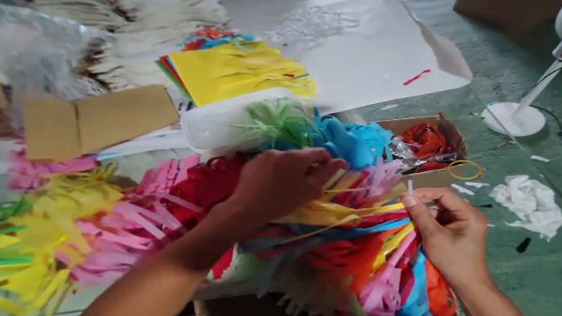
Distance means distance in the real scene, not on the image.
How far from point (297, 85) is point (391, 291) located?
0.471 m

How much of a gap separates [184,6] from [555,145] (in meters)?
1.727

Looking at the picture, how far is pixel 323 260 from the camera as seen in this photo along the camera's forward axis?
28.6 centimetres

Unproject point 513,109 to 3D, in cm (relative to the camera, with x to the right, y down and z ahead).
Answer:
(130.8, -36.8, 142.4)

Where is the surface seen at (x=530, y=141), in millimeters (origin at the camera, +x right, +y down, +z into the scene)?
(1272, -118, 1267)

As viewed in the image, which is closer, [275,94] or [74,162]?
[275,94]

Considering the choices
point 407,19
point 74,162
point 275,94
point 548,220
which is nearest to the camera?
point 548,220

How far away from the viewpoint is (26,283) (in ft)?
1.340

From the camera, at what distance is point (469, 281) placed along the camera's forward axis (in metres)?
0.240

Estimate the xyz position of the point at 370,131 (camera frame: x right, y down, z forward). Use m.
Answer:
(0.144, -0.056, 0.434)

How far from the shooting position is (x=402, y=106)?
158.8cm

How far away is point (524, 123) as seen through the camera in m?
1.335

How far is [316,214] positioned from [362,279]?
104 mm

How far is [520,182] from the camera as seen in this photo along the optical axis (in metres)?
0.334

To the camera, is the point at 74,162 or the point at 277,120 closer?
the point at 277,120

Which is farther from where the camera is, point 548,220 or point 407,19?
point 407,19

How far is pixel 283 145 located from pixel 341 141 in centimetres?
8.7

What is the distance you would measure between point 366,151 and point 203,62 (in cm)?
35.1

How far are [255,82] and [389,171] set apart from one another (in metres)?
0.340

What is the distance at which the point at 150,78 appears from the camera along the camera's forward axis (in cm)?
59.3

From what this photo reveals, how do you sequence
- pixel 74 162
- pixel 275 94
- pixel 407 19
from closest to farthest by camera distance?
pixel 275 94 < pixel 74 162 < pixel 407 19

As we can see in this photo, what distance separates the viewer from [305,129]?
16.85 inches

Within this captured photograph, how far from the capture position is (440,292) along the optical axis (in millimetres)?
278
